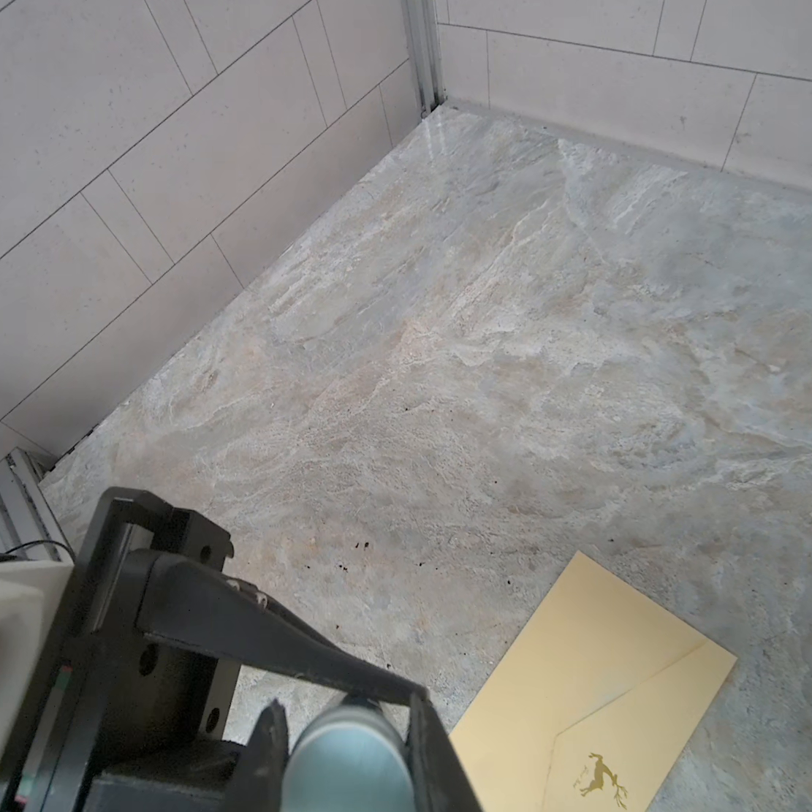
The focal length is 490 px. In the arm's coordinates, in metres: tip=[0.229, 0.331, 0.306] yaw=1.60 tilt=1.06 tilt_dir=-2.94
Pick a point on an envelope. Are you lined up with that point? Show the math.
Envelope: at (574, 729)
Where the gripper would land, going straight down: (345, 737)
Gap right in the picture ≈ 0.068 m
Gap up in the picture ≈ 0.022 m
Picture right, in the arm's axes = (cos(yaw), sin(yaw)) = (cos(1.60), sin(1.60)) = (-0.029, 1.000)
Picture up, in the arm's axes = (-sin(yaw), cos(yaw)) = (-1.000, -0.029)
Move = gap right * picture right + gap up * picture up = 0.068 * (-0.029, 1.000) + 0.022 * (-1.000, -0.029) = (-0.024, 0.067) m
Goal = tip + move = (0.229, 0.331) + (-0.024, 0.067) = (0.205, 0.398) m
Length of the move = sqrt((-0.024)^2 + 0.067^2) = 0.071 m
Lined up (within 0.02 m)? 0.071 >= 0.02, so no
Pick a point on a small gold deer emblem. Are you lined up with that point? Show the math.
Small gold deer emblem: at (604, 772)
Where the gripper would land, going straight down: (345, 737)
Gap right in the picture ≈ 0.080 m
Gap up in the picture ≈ -0.001 m
Picture right, in the arm's axes = (cos(yaw), sin(yaw)) = (cos(1.60), sin(1.60)) = (-0.029, 1.000)
Picture up, in the arm's axes = (-sin(yaw), cos(yaw)) = (-1.000, -0.029)
Move = gap right * picture right + gap up * picture up = 0.080 * (-0.029, 1.000) + (-0.001) * (-1.000, -0.029) = (-0.001, 0.080) m
Goal = tip + move = (0.229, 0.331) + (-0.001, 0.080) = (0.228, 0.411) m
Length of the move = sqrt((-0.001)^2 + 0.080^2) = 0.080 m
Lined up (within 0.02 m)? 0.080 >= 0.02, so no
